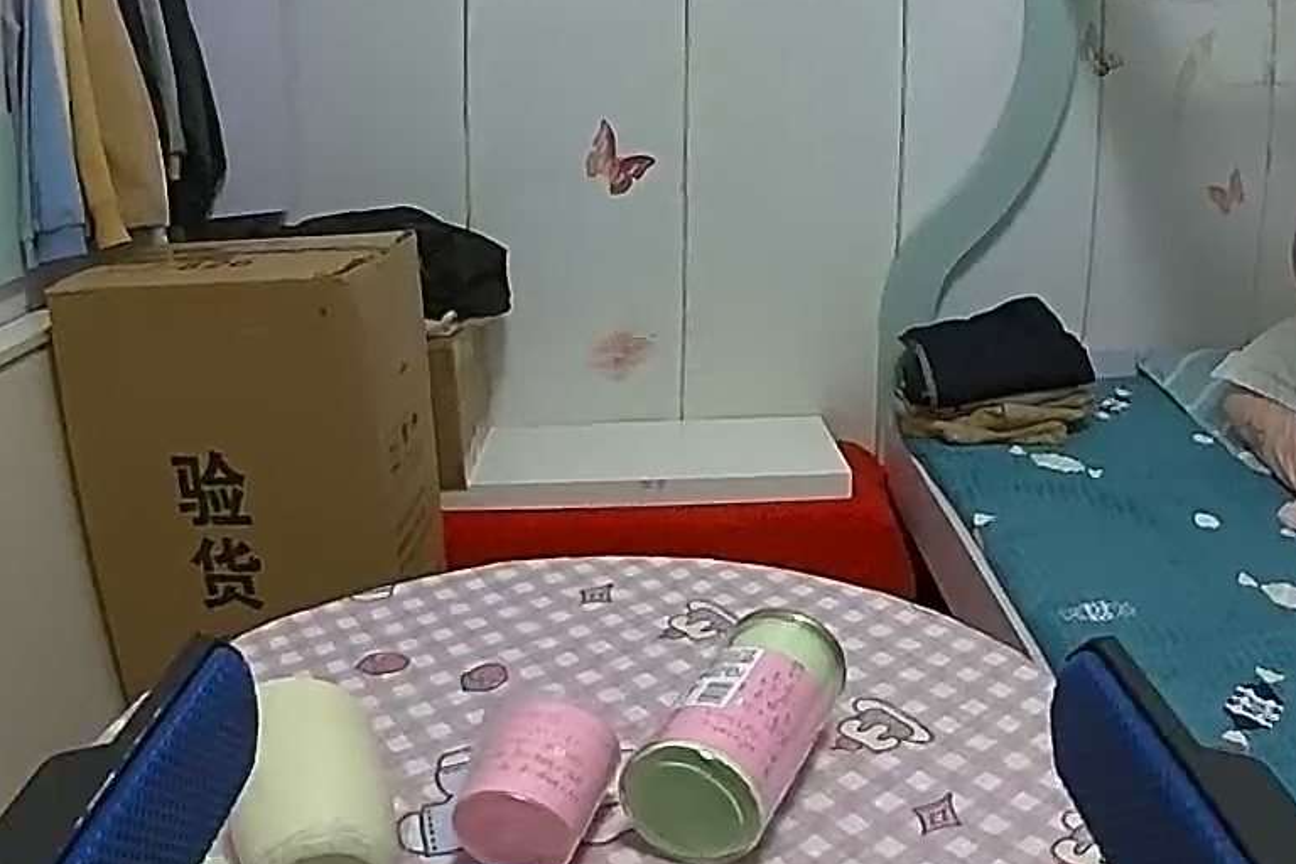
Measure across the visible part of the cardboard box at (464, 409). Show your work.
Actual size ≈ 27.3 cm
Opposite edges: (464, 319), (464, 485)
Size in the image = 485 − 319 = 166 px
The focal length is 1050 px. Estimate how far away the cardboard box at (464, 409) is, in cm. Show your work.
Distance = focal length × actual size ÷ size in the image = 1050 × 27.3 ÷ 166 = 172.7 cm
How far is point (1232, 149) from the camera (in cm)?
184.0
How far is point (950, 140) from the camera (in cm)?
185.8
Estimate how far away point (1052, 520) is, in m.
1.408
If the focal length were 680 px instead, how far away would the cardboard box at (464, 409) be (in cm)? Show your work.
Distance = focal length × actual size ÷ size in the image = 680 × 27.3 ÷ 166 = 111.8 cm
